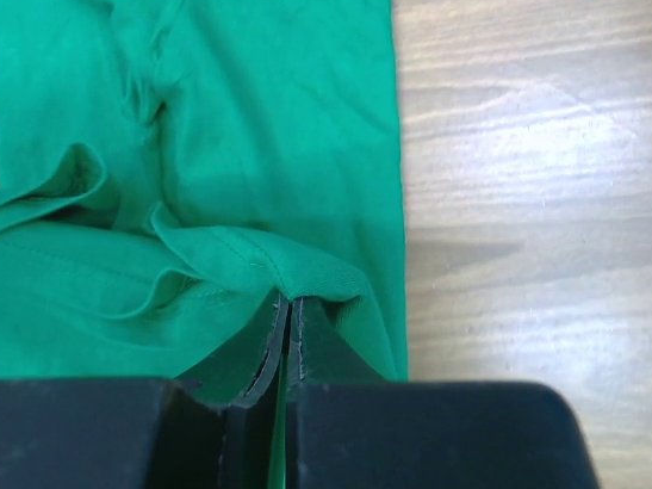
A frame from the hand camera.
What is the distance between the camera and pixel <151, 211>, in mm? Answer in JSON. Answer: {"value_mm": 218}
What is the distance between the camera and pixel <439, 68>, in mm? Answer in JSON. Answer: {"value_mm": 219}
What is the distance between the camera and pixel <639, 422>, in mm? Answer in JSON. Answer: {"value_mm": 222}
